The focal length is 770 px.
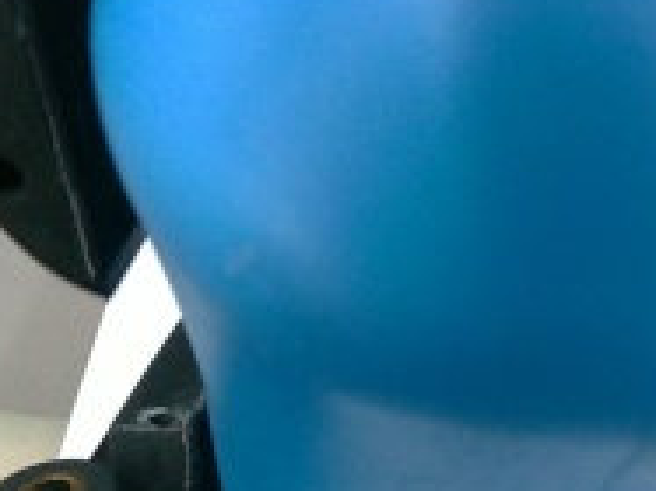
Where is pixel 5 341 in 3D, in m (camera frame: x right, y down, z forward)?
(-0.456, 0.138, 1.093)

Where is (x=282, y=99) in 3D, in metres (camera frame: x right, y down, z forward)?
(-0.002, -0.008, 0.042)

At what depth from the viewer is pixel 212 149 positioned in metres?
0.044

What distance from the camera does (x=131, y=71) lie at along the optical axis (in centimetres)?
4.7

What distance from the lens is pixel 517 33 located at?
0.124ft

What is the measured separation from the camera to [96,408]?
0.261 meters

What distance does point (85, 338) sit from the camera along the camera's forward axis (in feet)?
3.585

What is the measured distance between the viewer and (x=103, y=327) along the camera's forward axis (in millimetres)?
287

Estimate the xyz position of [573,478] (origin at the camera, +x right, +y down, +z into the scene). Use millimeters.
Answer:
(16, 15, 47)

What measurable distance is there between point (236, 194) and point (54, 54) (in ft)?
0.095

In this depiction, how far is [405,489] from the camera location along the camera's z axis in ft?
0.167

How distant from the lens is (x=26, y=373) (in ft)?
3.449

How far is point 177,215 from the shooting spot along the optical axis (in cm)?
4.7

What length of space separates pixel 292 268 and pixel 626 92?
20 mm

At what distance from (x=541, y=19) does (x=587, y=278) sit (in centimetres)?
1.4

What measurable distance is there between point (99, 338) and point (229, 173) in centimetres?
25.4
